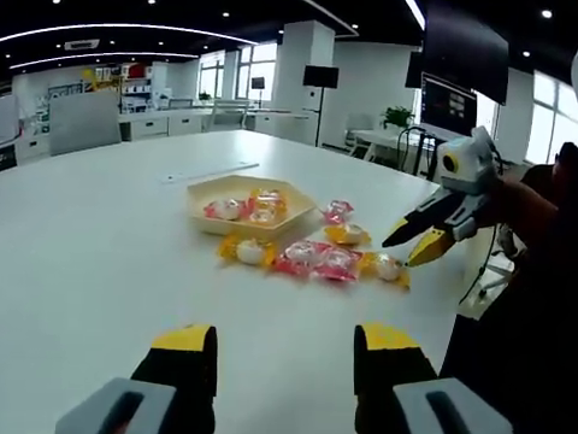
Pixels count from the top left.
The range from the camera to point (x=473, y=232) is 249 mm.
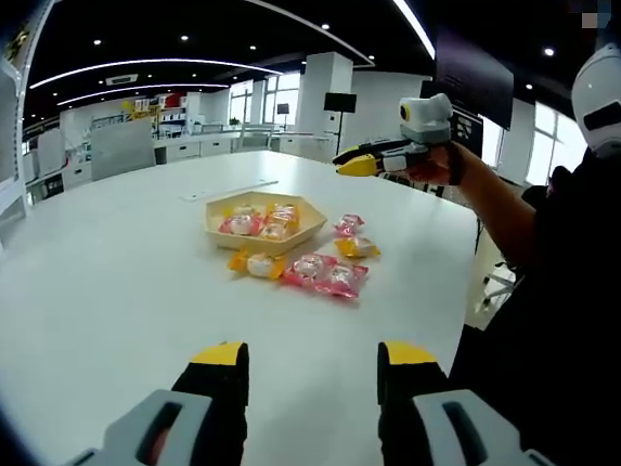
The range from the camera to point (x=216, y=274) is 268 mm.
